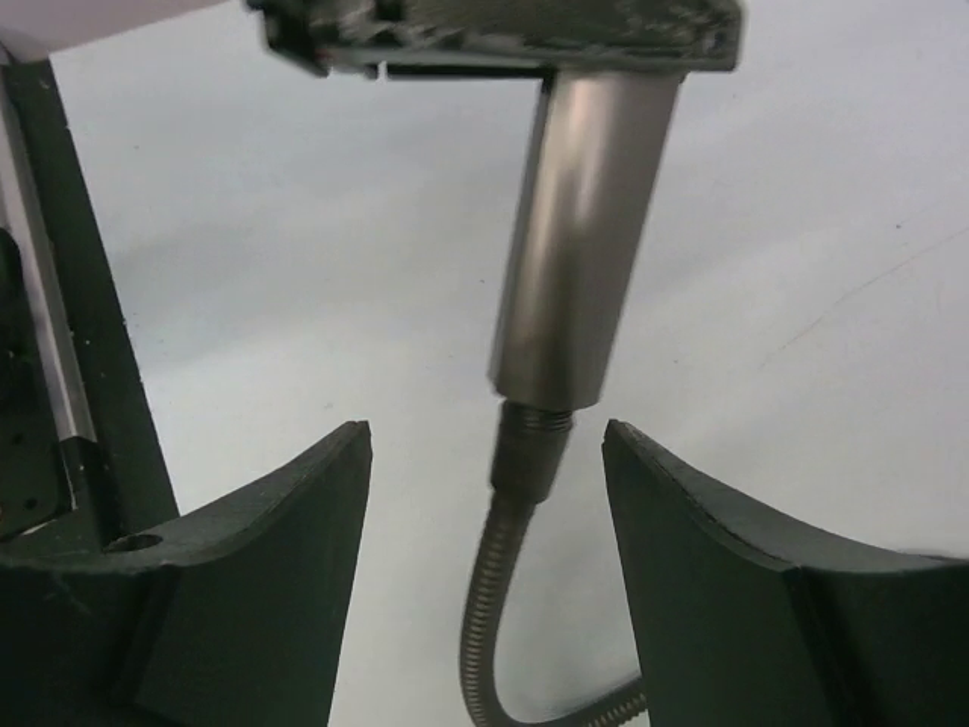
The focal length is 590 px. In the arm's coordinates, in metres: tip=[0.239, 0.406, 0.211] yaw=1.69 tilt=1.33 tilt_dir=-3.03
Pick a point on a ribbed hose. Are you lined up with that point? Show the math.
Ribbed hose: pixel (509, 515)
Where the gripper would land if lowered straight down: (485, 464)
Offset right in the picture ≈ 0.007 m
Offset up in the picture ≈ -0.013 m
Picture right, in the arm's axes = (cos(yaw), sin(yaw)) = (cos(1.69), sin(1.69)) = (-0.119, 0.993)
Picture up, in the arm's axes = (-sin(yaw), cos(yaw)) = (-0.993, -0.119)
Move = offset right × picture right + offset up × picture up = 0.007 × (-0.119, 0.993) + (-0.013) × (-0.993, -0.119) = (0.012, 0.008) m
Target = tip + move = (0.239, 0.406) + (0.012, 0.008) = (0.251, 0.414) m
Distance to move = √(0.012² + 0.008²) = 0.014 m
Lined up (within 0.02 m)? 0.014 < 0.02, so yes
